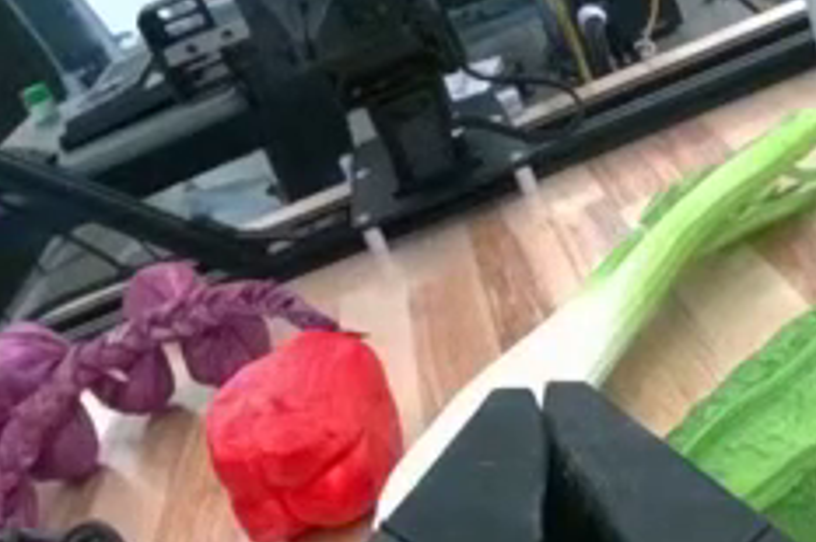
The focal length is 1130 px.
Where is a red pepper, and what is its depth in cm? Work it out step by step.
Pixel: (302, 421)
Edges: (215, 460), (394, 409)
Span in pixels = √((394 - 215)² + (460 - 409)²) = 186 px
True span ≈ 7.7 cm
Distance = focal length × true span / span in pixels = 1130 × 7.7 / 186 = 46.8 cm
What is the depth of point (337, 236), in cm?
78.5
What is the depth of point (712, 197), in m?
0.517
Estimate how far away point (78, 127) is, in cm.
124.1
